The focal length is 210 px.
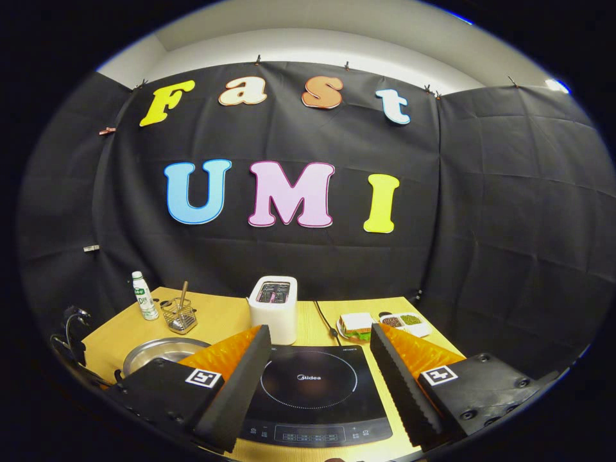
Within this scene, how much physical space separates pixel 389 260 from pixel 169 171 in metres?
1.215

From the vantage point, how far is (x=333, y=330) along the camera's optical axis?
0.570 meters

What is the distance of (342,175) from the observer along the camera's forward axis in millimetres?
915

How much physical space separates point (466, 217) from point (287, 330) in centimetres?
101.3

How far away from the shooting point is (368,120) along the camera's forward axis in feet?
2.922

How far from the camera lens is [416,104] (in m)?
0.914

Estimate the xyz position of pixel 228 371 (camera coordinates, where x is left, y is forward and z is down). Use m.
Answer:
(0.044, 0.079, 0.083)

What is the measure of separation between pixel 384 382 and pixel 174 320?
2.075 ft

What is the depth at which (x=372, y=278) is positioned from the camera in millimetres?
1011

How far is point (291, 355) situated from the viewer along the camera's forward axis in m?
0.429

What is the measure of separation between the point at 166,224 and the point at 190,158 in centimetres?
37.3

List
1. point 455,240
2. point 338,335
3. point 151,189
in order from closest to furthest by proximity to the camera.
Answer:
point 338,335 < point 151,189 < point 455,240

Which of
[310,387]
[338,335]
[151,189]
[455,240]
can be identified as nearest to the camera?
[310,387]

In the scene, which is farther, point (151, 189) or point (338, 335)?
point (151, 189)

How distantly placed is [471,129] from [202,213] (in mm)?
1499

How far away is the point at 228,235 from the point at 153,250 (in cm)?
42.4

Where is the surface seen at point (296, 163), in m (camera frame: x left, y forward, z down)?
(0.053, 0.882, -0.342)

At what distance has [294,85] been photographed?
2.659ft

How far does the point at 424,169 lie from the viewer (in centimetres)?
96.7

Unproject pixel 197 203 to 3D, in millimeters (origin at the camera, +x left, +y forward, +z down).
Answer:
(506, 852, -144)

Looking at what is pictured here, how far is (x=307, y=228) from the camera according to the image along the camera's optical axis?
0.932 metres

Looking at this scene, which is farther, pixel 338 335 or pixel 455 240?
pixel 455 240
